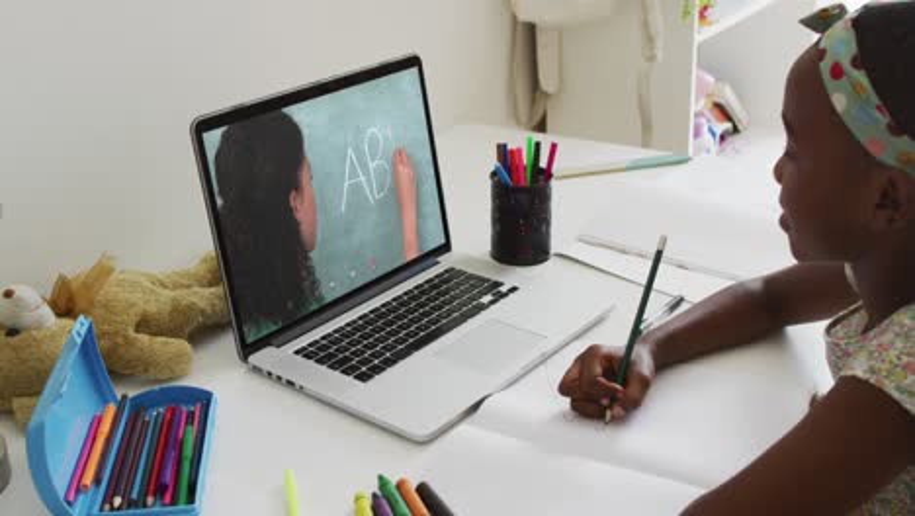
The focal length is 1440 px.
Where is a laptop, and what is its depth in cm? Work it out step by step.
Location: (364, 255)
Opposite edges: (235, 106), (485, 395)
Span in pixels = √((485 − 235)² + (395 − 106)²) = 382 px
Real span ≈ 36.8 cm
Depth = focal length × real span ÷ span in pixels = 1440 × 36.8 ÷ 382 = 138.7 cm
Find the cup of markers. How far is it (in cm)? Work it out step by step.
Location: (521, 204)
Opposite edges: (519, 264), (528, 137)
Span in pixels = √((528 − 519)² + (264 − 137)²) = 127 px
Real span ≈ 13.3 cm
Depth = focal length × real span ÷ span in pixels = 1440 × 13.3 ÷ 127 = 150.8 cm
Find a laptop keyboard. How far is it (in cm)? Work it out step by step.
Location: (405, 323)
Opposite edges: (315, 362), (513, 286)
Span in pixels = √((513 − 315)² + (362 − 286)²) = 212 px
Real span ≈ 20.5 cm
Depth = focal length × real span ÷ span in pixels = 1440 × 20.5 ÷ 212 = 139.2 cm
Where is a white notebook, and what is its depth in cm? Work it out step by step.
Location: (689, 233)
Opposite edges: (595, 215), (790, 253)
Span in pixels = √((790 − 595)² + (253 − 215)²) = 199 px
Real span ≈ 21.7 cm
Depth = focal length × real span ÷ span in pixels = 1440 × 21.7 ÷ 199 = 157.0 cm
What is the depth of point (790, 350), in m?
1.34
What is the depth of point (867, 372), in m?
1.07
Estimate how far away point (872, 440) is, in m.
1.06
